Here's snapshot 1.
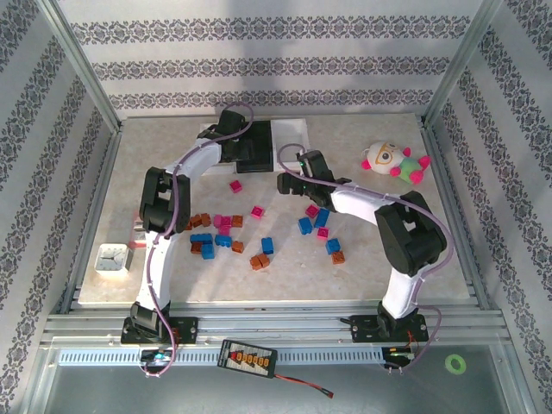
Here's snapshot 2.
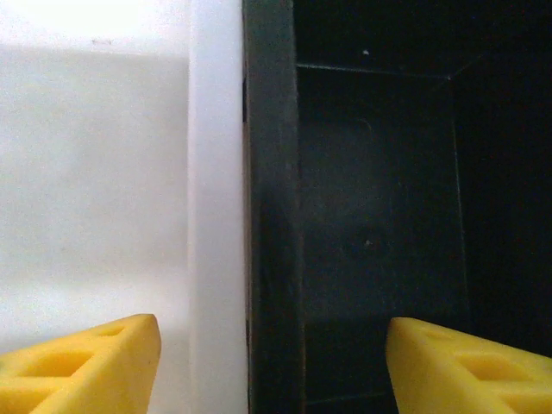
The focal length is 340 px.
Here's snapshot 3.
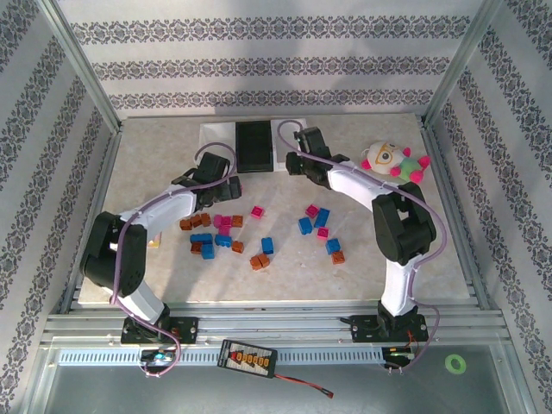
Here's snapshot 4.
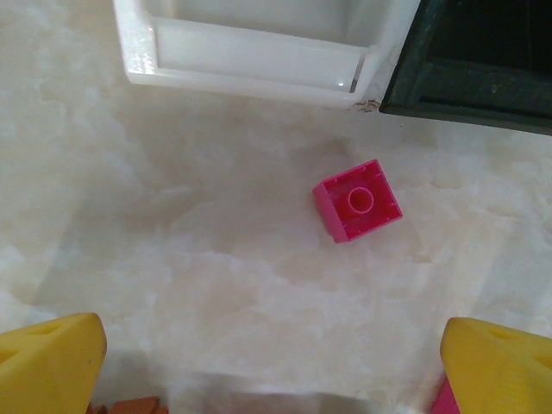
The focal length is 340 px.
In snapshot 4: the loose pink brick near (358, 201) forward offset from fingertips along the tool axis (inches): 3
